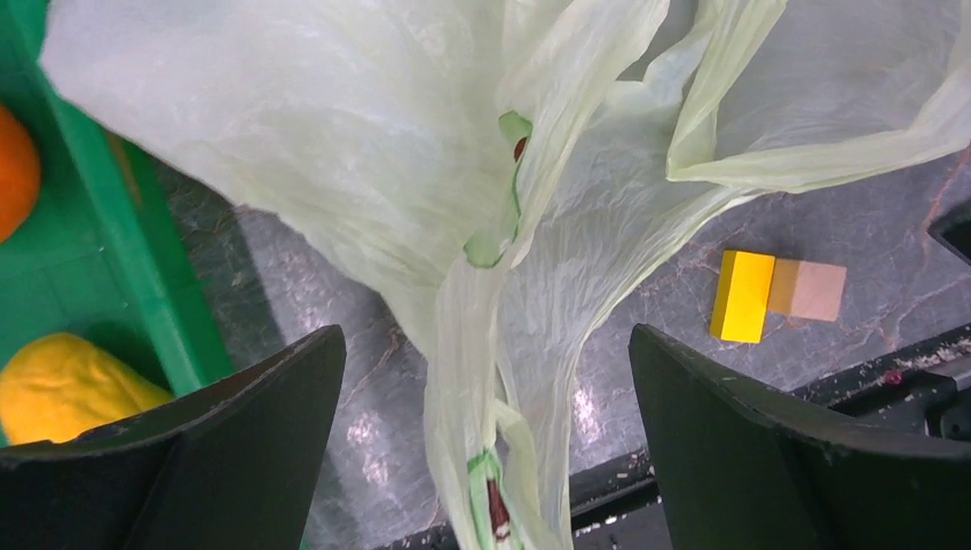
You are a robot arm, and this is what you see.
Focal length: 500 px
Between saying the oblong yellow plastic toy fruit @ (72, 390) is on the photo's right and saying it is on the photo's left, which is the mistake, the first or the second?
The first
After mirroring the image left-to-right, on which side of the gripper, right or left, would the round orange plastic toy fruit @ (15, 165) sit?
Right
